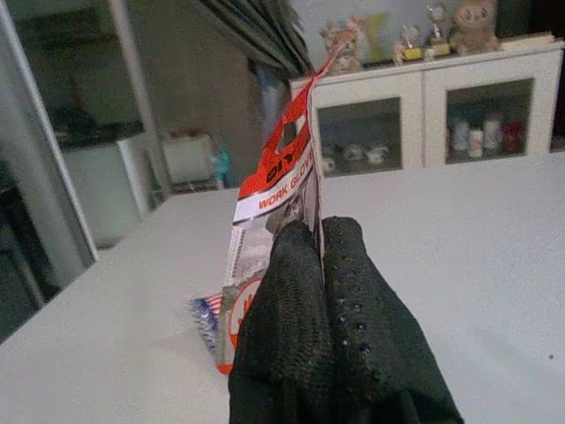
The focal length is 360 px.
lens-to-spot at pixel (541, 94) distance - 946mm
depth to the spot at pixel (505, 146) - 1063mm
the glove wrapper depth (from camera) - 138mm
